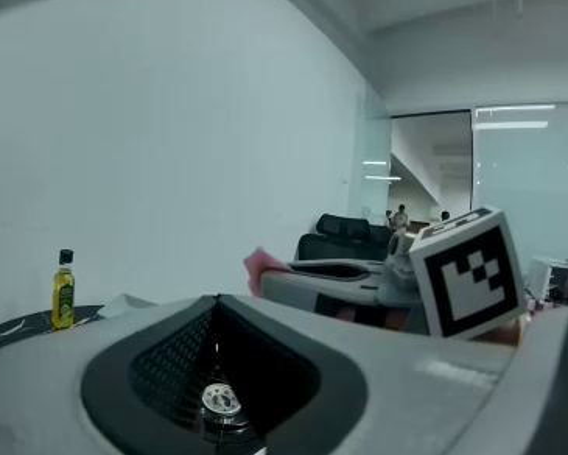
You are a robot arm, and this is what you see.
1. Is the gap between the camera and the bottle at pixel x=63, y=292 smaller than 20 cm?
Nope
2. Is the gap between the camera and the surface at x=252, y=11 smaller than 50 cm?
Nope
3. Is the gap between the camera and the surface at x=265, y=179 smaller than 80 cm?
Nope
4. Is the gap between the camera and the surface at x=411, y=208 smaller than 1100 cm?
Yep
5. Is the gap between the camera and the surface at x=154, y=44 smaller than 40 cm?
Nope
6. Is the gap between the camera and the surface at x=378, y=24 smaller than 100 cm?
Nope
